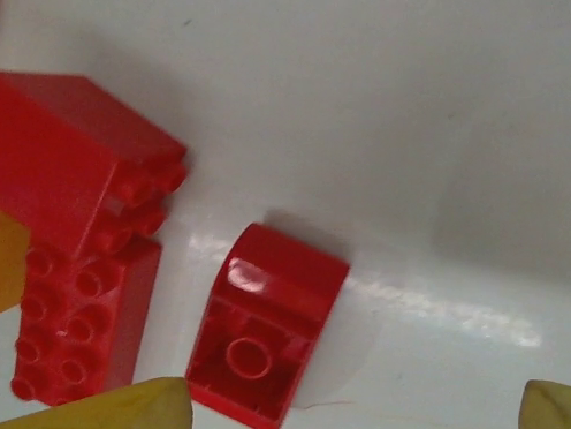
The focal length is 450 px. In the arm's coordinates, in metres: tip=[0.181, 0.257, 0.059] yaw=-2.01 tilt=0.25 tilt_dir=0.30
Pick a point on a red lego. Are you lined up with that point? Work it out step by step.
Red lego: pixel (276, 286)
Going straight down, the gripper lands at: (382, 309)
Error right in the picture ≈ -0.026 m
Error up in the picture ≈ 0.013 m
Picture right, in the arm's axes = (cos(yaw), sin(yaw)) = (cos(-2.01), sin(-2.01)) = (-0.425, -0.905)
Picture up, in the arm's axes = (-sin(yaw), cos(yaw)) = (0.905, -0.425)
Move = error right · picture right + error up · picture up = -0.026 · (-0.425, -0.905) + 0.013 · (0.905, -0.425) = (0.023, 0.018) m
New position = tip + move = (0.181, 0.257) + (0.023, 0.018) = (0.204, 0.275) m
Distance to move = √(0.023² + 0.018²) = 0.029 m
Lined up (within 0.02 m)? 0.029 ≥ 0.02, so no
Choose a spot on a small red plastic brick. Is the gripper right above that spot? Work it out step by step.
Small red plastic brick: pixel (84, 306)
Going straight down, the gripper lands at: (382, 309)
Error right in the picture ≈ -0.088 m
Error up in the picture ≈ 0.002 m
Picture right, in the arm's axes = (cos(yaw), sin(yaw)) = (cos(-2.01), sin(-2.01)) = (-0.425, -0.905)
Picture up, in the arm's axes = (-sin(yaw), cos(yaw)) = (0.905, -0.425)
Move = error right · picture right + error up · picture up = -0.088 · (-0.425, -0.905) + 0.002 · (0.905, -0.425) = (0.039, 0.079) m
New position = tip + move = (0.181, 0.257) + (0.039, 0.079) = (0.220, 0.336) m
Distance to move = √(0.039² + 0.079²) = 0.088 m
Lined up (within 0.02 m)? 0.088 ≥ 0.02, so no
